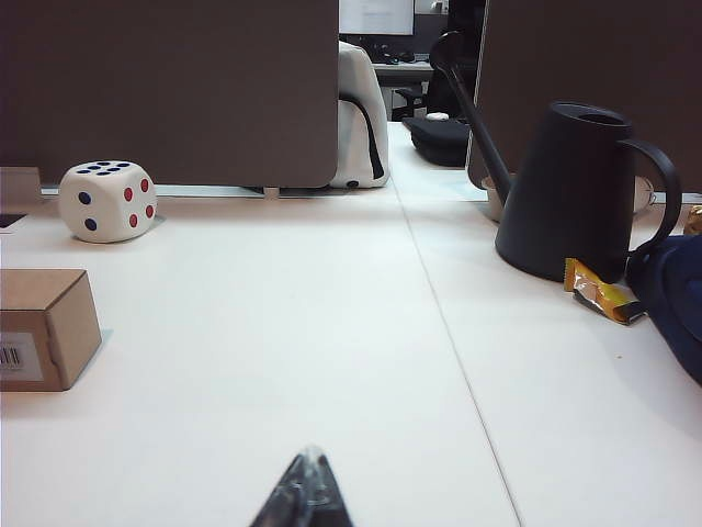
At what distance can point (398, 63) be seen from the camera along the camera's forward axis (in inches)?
143.36

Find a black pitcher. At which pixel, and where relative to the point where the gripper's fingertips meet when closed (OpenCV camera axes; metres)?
[576, 192], offset (0.231, -0.107, 0.412)

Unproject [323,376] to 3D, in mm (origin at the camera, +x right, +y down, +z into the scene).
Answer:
(-26, 88, 383)

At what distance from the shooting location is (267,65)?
26.67 inches

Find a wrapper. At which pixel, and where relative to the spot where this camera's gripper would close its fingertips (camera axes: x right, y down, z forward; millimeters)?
[602, 290], offset (248, -9, 393)

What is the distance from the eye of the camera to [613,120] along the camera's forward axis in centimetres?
52.7

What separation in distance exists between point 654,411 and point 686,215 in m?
0.51

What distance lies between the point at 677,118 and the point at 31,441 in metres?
0.82

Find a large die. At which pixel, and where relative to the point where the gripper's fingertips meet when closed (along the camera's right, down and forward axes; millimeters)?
[105,200], offset (-278, -107, 477)

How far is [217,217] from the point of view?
0.69 meters

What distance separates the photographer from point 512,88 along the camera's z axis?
678mm

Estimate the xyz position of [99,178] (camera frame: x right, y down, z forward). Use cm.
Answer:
(-29.3, -9.5, 56.9)

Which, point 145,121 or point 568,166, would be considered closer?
point 568,166

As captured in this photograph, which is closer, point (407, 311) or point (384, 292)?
point (407, 311)

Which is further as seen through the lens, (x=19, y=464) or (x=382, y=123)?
(x=382, y=123)

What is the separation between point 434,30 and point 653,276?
3999mm

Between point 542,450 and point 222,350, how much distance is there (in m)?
0.25

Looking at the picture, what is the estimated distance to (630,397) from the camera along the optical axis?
0.37 m

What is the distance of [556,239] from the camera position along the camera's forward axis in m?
0.53

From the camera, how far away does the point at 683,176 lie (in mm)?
743
